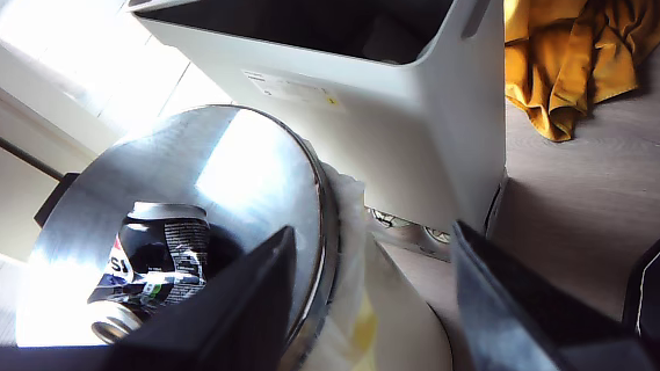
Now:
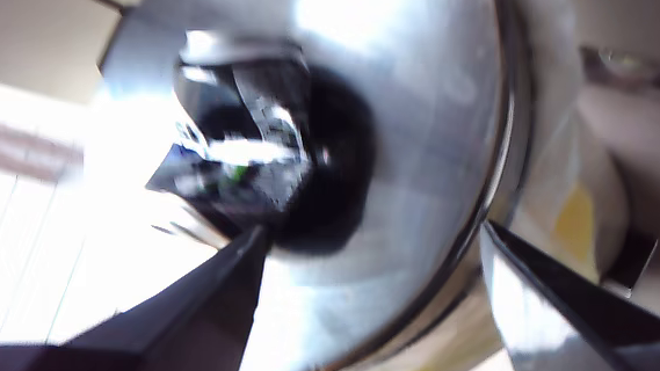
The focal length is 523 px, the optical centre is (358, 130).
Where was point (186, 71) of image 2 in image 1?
[130, 224]
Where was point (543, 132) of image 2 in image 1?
[344, 269]
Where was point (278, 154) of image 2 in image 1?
[185, 279]
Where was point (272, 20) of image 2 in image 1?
[185, 193]
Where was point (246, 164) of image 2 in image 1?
[162, 284]
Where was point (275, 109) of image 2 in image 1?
[187, 250]
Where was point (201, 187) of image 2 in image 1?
[126, 300]
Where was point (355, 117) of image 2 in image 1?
[234, 257]
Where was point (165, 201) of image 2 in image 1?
[106, 306]
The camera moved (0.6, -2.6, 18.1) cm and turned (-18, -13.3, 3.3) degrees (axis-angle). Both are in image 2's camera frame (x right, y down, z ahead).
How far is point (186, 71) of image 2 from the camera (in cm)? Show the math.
In image 1: (130, 224)
Lens distortion: small
With the camera's turn undone = (130, 224) rotated by (18, 13.3, -3.3) degrees = (266, 66)
Disparity in x = 266 - 186 = 80 px
Pixels from centre = 266 - 358 = -92 px
Depth = (focal length * move right - pixels from centre * move ahead) / disparity = (523 * 0.6 - (-92) * 18.1) / 80 = (313.8 - (-1665.2)) / 80 = 1979 / 80 = 24.7 cm
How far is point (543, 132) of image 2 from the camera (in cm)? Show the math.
In image 1: (344, 269)
Lens distortion: small
With the camera's turn undone = (344, 269) rotated by (18, 13.3, -3.3) degrees = (470, 99)
Disparity in x = 470 - 543 = -73 px
Pixels from centre = 470 - 358 = 112 px
Depth = (focal length * move right - pixels from centre * move ahead) / disparity = (523 * 0.6 - 112 * 18.1) / (-73) = (313.8 - 2027.2) / (-73) = -1713.4 / (-73) = 23.5 cm
